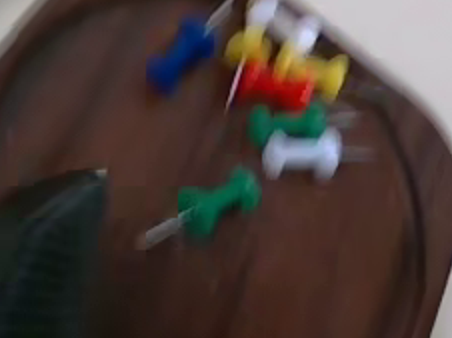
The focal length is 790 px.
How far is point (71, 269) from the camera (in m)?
0.086
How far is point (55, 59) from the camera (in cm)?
13.2
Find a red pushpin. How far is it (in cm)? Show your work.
Location: (289, 93)
Opposite edges: (239, 79), (310, 99)
Span in pixels = √((310 - 239)² + (99 - 79)²) = 74 px
True span ≈ 1.4 cm
Distance = focal length · true span / span in pixels = 790 · 1.4 / 74 = 14.9 cm
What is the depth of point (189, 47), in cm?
14.3
